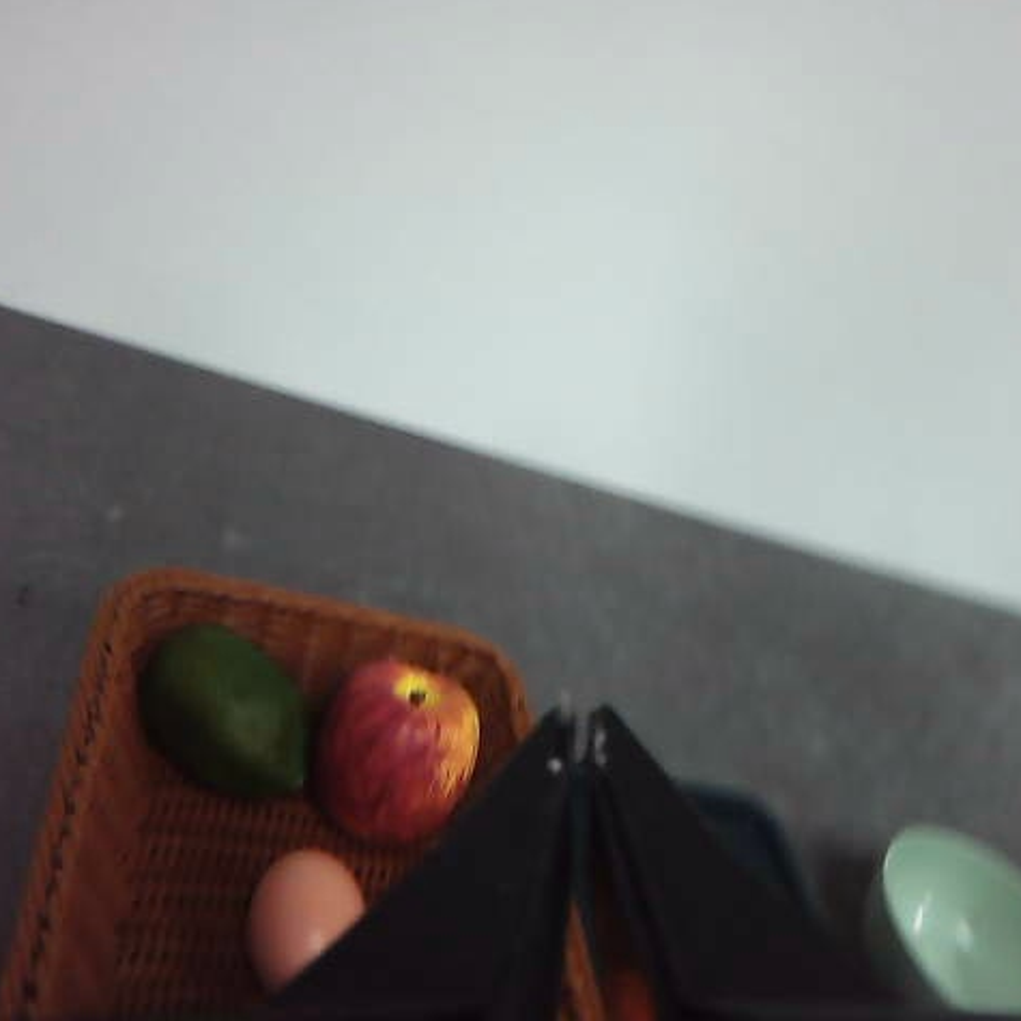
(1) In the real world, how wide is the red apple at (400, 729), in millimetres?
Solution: Close to 67 millimetres.
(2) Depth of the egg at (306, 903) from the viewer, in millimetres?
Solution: 357 millimetres.
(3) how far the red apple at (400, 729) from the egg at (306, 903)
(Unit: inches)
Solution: The distance is about 3.0 inches.
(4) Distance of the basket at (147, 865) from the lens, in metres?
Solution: I'd say 0.384 metres.
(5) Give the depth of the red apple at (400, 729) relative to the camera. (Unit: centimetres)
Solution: 40.8 centimetres from the camera.
